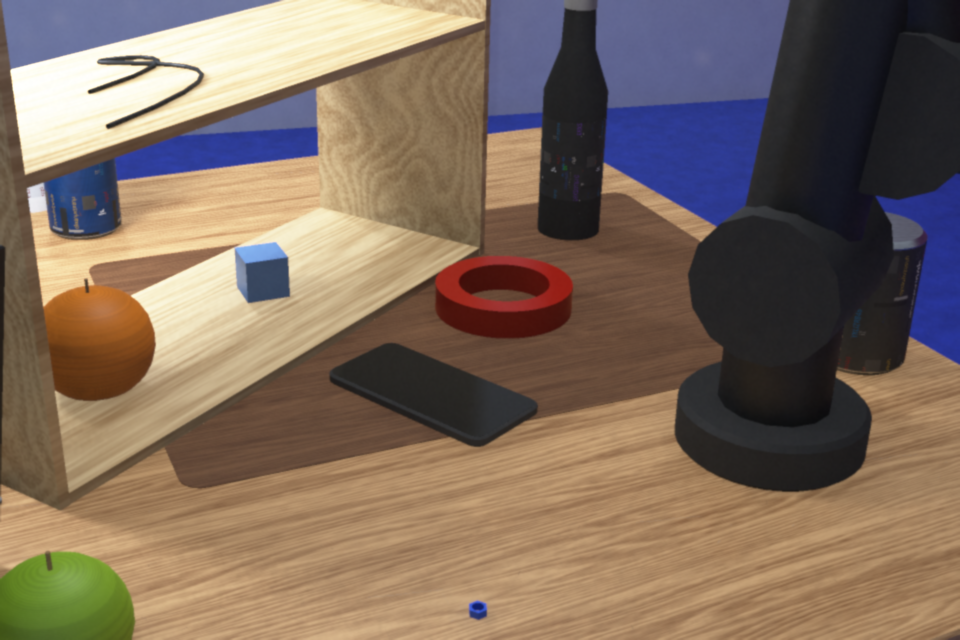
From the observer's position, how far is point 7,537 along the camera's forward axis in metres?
0.766

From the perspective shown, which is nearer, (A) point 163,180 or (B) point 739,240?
(B) point 739,240

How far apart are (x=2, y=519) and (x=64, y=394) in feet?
0.391

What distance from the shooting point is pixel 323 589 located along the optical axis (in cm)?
72.8

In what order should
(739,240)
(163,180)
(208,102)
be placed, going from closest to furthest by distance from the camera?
1. (739,240)
2. (208,102)
3. (163,180)

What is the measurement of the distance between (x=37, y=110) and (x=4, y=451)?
21.7 cm

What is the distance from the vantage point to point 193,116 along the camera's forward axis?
811 mm

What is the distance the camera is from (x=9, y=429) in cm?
78.9

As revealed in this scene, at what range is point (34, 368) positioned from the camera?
751mm

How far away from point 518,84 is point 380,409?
3673 millimetres

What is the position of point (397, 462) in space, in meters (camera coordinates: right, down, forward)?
(-0.055, 0.095, 0.852)

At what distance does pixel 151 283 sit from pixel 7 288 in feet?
1.203

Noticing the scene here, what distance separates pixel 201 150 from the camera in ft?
13.353

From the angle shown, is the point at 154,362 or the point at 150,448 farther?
the point at 154,362

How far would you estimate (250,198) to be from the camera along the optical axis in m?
1.301

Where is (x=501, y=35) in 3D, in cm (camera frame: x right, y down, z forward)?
(7.4, -97.5, 437.9)

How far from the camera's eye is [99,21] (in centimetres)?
398.2
